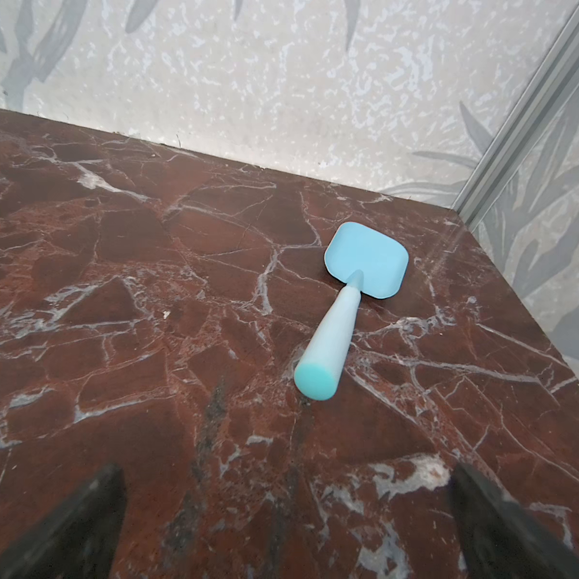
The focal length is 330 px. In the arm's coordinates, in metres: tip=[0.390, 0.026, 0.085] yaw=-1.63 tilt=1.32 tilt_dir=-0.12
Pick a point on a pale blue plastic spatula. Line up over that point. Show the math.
Pale blue plastic spatula: at (366, 260)
Where the gripper would land: (243, 549)
Error right in the picture ≈ 0.094 m
Error up in the picture ≈ 0.201 m
Picture right, in the arm's axes = (cos(yaw), sin(yaw)) = (cos(-1.63), sin(-1.63)) = (-0.059, -0.998)
Picture up, in the arm's axes = (-sin(yaw), cos(yaw)) = (0.998, -0.059)
Move = error right * picture right + error up * picture up = 0.094 * (-0.059, -0.998) + 0.201 * (0.998, -0.059) = (0.195, -0.106) m
New position = tip + move = (0.390, 0.026) + (0.195, -0.106) = (0.585, -0.080) m
Distance to move = sqrt(0.195^2 + (-0.106)^2) = 0.222 m
Lined up before the move (within 0.02 m)? 0.222 >= 0.02, so no
